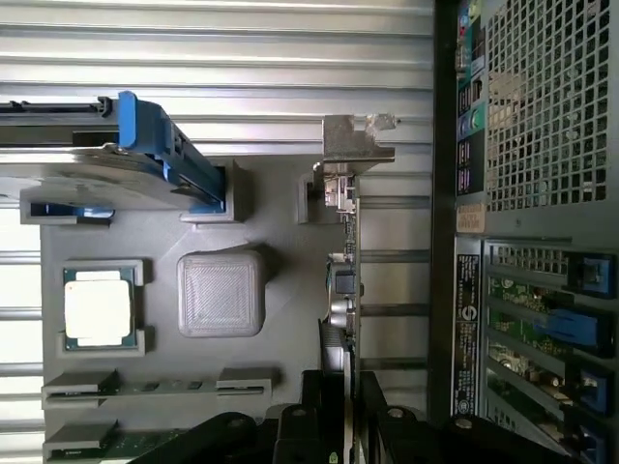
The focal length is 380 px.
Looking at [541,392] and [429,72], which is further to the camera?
[429,72]

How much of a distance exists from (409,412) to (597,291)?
8.6cm

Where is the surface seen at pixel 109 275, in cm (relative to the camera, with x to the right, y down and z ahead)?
(-13.3, 2.6, 25.3)

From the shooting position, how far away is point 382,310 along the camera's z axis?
0.919 ft

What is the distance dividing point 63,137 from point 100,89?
0.614ft

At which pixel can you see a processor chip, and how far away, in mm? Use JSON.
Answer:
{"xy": [97, 307], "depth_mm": 251}

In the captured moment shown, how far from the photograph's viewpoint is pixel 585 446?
0.14 metres

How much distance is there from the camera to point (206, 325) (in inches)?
5.07

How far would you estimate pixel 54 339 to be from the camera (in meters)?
0.26

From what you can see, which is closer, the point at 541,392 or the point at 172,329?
the point at 541,392

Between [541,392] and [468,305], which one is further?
[468,305]

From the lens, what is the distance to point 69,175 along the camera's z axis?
14.1 centimetres

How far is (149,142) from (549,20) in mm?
178

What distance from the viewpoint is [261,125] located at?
0.907ft

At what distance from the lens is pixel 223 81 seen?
27.5 cm

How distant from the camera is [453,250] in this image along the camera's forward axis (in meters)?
0.26

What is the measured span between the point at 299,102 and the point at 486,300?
0.19 metres

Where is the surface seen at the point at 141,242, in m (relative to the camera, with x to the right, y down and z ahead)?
(-0.117, 0.004, 0.267)
